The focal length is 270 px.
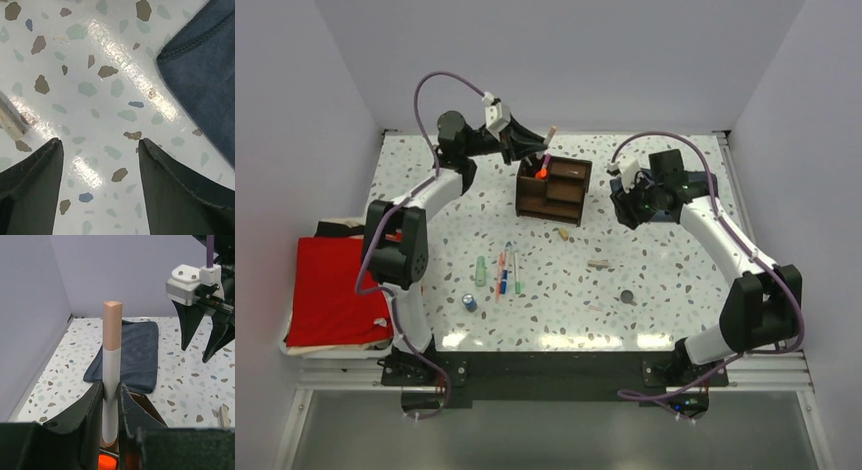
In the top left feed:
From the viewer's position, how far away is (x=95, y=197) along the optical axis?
30.3 centimetres

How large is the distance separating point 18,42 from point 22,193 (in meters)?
0.223

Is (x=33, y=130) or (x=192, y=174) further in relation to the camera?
(x=33, y=130)

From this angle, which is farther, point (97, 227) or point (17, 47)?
point (97, 227)

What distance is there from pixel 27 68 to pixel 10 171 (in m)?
0.196

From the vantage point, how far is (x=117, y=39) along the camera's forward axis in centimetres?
27.1

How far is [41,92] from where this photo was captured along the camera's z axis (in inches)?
10.80

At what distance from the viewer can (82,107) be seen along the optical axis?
282mm

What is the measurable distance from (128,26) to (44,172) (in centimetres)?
20.8

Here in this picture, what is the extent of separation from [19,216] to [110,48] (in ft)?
0.735

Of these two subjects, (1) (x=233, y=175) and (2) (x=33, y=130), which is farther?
(1) (x=233, y=175)

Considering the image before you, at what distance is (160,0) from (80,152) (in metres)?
0.178

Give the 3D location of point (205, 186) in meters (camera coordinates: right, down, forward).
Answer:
(0.026, 0.020, 0.081)

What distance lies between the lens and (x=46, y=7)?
25.8cm

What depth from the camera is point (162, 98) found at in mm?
288

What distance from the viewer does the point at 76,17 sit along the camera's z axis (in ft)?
0.864

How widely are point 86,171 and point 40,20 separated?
0.540 feet

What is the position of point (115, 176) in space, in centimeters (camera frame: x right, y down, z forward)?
(-0.2, 6.5, 30.1)

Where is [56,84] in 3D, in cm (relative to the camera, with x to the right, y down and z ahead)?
(-6.3, -3.4, 27.4)

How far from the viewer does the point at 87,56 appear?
0.892 feet

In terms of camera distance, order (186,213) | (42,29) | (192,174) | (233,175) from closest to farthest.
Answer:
(186,213), (192,174), (42,29), (233,175)

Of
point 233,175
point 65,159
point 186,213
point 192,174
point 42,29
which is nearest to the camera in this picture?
point 186,213

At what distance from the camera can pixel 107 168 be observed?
29.8cm
